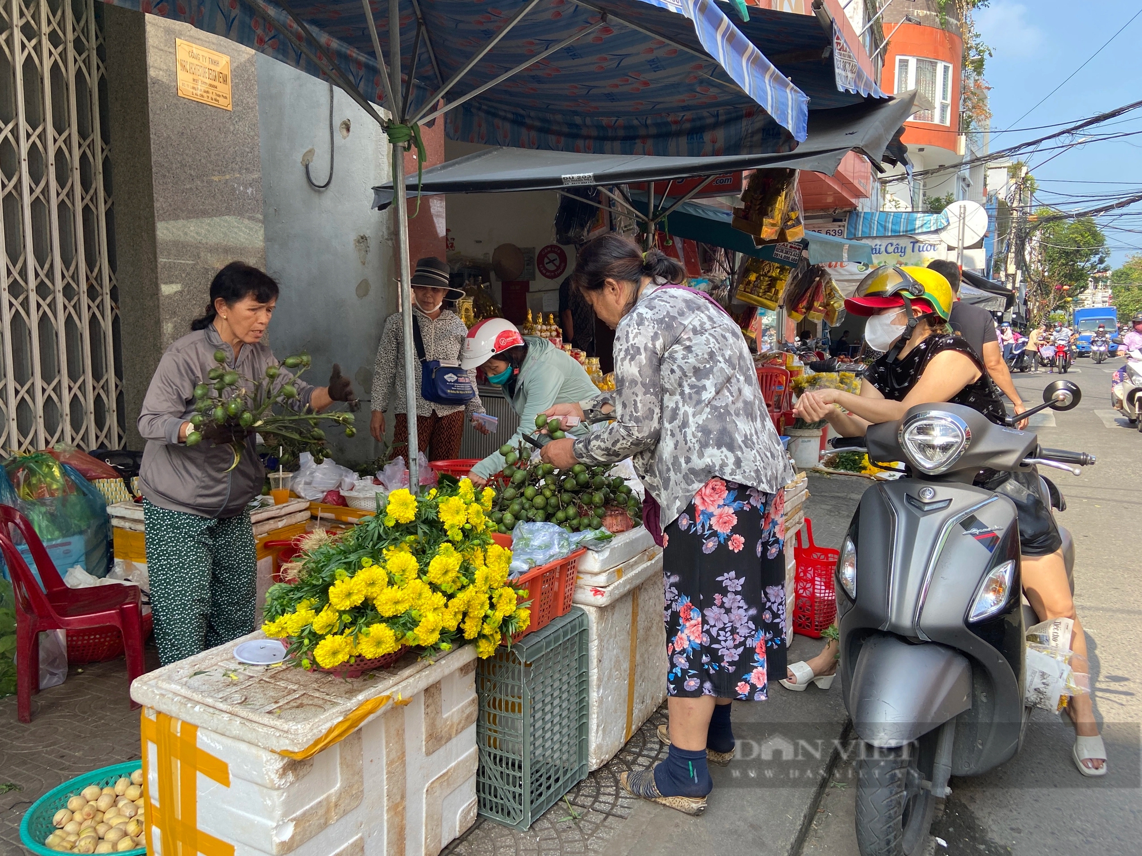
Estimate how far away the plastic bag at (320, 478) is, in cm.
408.6
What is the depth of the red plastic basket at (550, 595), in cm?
255.3
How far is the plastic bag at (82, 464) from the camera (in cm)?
385.4
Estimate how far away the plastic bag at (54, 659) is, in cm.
339.3
